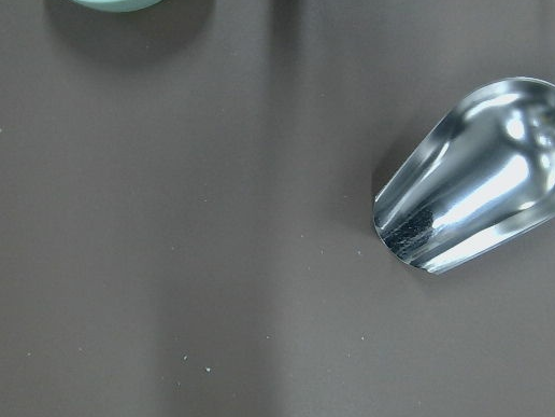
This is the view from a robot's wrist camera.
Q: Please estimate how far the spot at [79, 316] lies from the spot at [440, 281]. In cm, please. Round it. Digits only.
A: 27
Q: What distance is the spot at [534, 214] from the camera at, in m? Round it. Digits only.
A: 0.33
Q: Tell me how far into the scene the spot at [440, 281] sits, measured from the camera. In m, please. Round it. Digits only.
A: 0.36
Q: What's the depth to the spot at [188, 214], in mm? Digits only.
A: 374
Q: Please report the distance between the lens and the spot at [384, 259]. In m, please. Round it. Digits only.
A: 0.36
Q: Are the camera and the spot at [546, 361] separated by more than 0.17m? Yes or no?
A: yes
